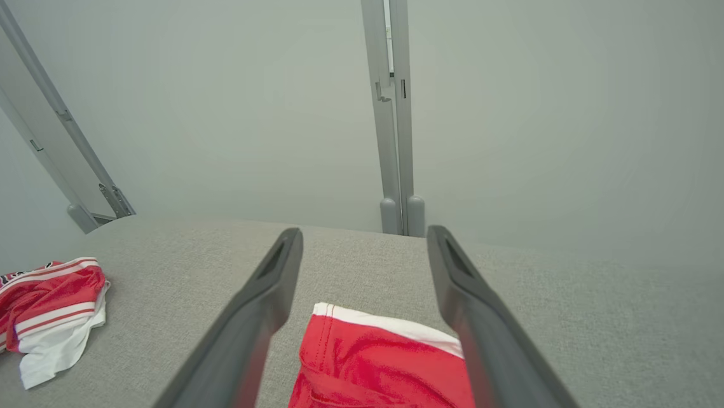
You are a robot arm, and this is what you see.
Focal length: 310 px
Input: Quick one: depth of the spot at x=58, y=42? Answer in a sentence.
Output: It's about 77.2 cm away.
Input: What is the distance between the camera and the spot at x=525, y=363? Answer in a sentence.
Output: I'd estimate 6.1 cm.
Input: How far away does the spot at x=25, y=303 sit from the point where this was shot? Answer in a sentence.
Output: I'd estimate 33.2 cm.
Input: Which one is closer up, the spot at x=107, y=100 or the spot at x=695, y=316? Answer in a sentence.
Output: The spot at x=695, y=316 is nearer.
